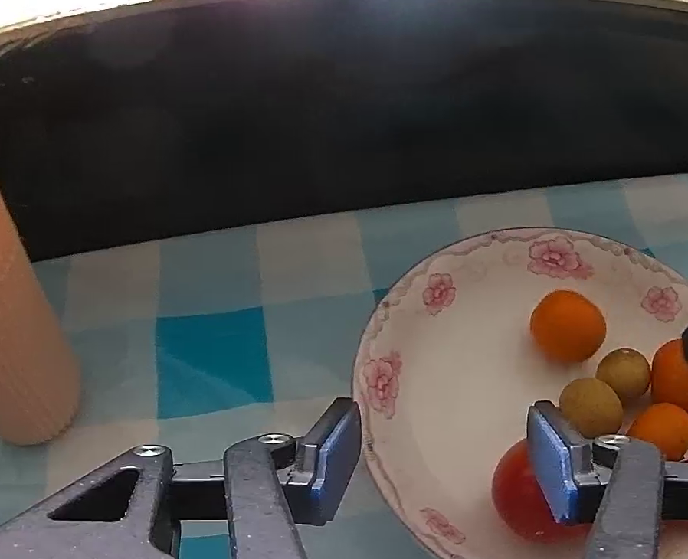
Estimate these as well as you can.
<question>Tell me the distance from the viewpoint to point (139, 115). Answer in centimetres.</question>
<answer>25.2 cm</answer>
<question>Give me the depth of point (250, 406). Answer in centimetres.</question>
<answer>25.2 cm</answer>
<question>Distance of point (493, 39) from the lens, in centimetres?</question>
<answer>24.8 cm</answer>
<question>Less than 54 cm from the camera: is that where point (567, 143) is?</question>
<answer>yes</answer>
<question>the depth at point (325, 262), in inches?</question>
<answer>12.0 in</answer>
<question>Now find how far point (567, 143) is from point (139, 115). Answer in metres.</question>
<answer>0.234 m</answer>
